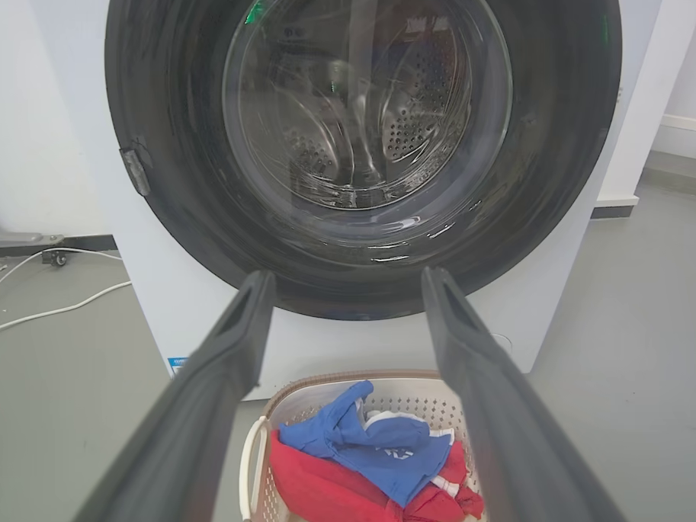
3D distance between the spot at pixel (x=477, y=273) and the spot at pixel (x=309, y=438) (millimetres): 279
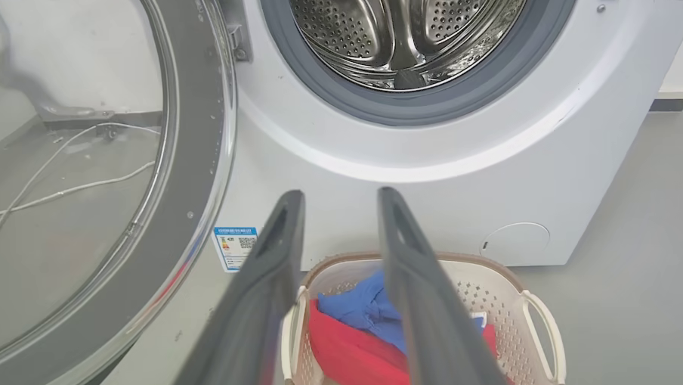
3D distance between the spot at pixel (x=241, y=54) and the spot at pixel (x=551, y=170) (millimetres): 436
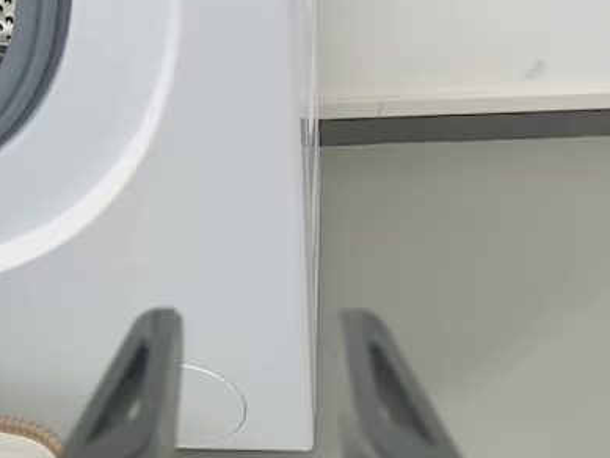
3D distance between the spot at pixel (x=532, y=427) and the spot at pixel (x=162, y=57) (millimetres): 496
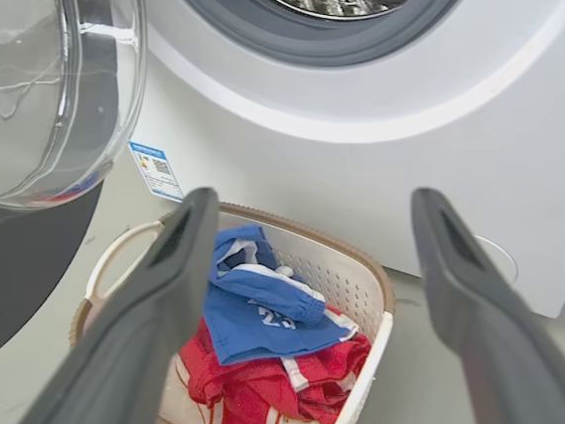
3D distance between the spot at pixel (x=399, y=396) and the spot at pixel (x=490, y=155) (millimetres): 298
